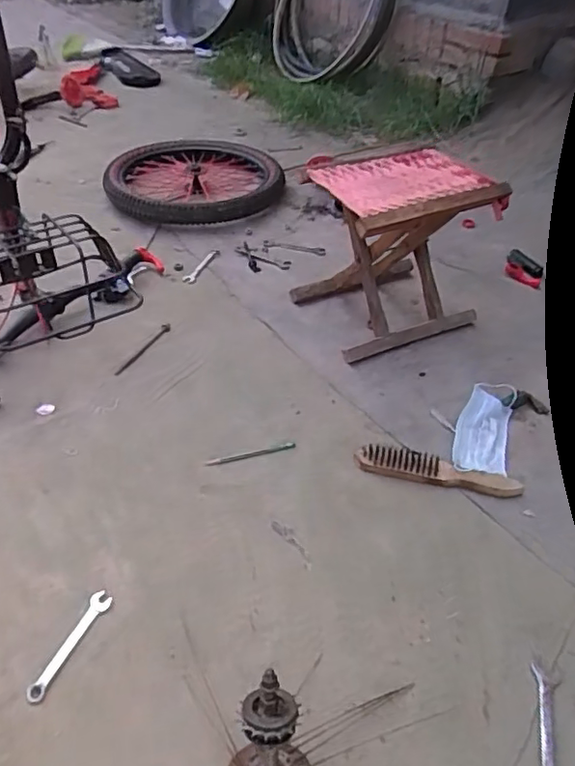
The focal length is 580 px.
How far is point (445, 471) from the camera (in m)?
0.893
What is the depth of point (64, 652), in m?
0.712
